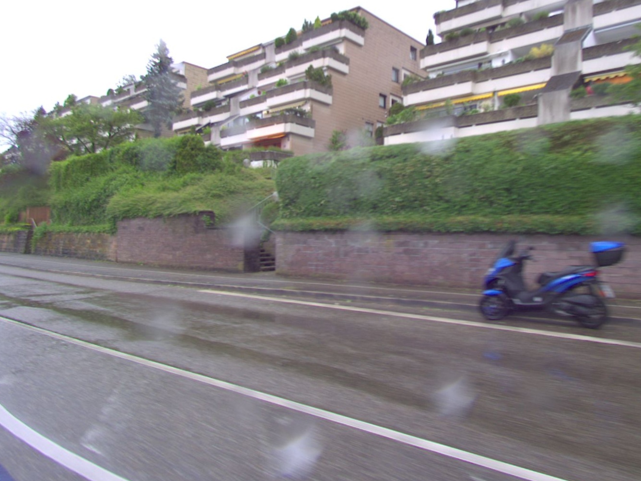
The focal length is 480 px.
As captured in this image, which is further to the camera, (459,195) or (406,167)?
(406,167)

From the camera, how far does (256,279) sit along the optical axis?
14.2 meters

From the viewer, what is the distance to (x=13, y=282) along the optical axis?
16.1 m

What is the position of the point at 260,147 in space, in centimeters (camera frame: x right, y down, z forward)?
(-444, -676, 3595)

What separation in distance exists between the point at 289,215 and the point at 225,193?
20.7 feet

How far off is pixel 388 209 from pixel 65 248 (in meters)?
21.4

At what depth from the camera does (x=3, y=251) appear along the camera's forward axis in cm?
3537

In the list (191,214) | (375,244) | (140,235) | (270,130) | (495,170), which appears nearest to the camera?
(495,170)

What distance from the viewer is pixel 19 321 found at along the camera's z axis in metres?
8.56

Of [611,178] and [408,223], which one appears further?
[408,223]

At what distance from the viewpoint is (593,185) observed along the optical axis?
30.7ft

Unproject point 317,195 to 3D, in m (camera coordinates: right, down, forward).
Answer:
(-0.08, -1.28, 14.11)

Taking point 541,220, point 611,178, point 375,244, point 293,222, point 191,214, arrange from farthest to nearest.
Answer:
1. point 191,214
2. point 293,222
3. point 375,244
4. point 541,220
5. point 611,178

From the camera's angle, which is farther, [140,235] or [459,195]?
[140,235]

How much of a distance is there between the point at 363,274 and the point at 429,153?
3.62 metres

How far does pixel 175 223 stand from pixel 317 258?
7.52 m

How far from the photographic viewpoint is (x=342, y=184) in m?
13.5

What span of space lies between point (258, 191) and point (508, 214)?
43.3 ft

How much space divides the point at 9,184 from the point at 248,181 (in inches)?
937

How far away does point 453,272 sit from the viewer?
37.7 ft

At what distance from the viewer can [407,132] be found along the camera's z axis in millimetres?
25862

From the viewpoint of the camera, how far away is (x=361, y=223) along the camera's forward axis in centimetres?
1284

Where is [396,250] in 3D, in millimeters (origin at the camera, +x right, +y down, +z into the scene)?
(2005, 244, 12410)
